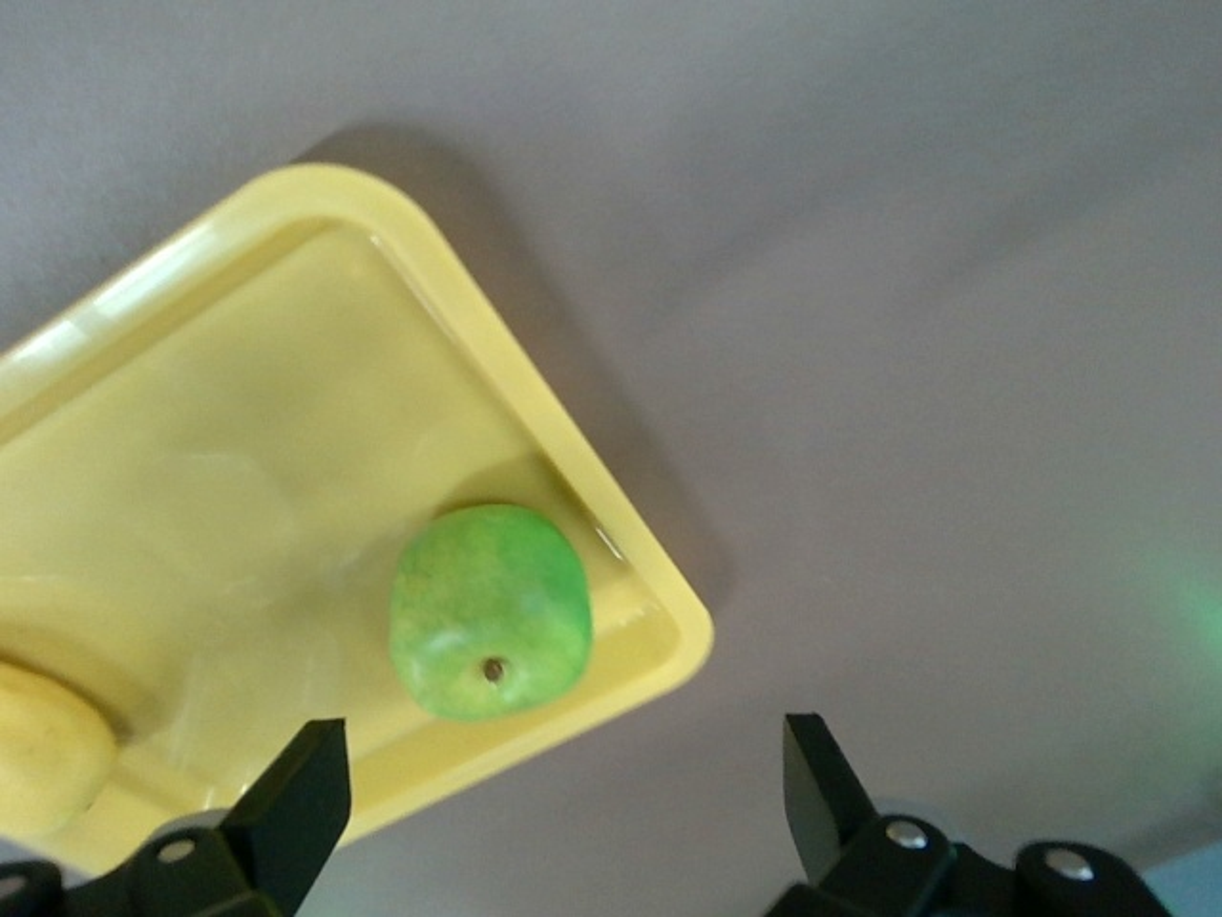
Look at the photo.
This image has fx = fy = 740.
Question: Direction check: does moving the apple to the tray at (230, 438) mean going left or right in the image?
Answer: left

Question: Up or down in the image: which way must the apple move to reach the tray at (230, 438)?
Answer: up

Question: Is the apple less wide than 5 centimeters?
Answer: no

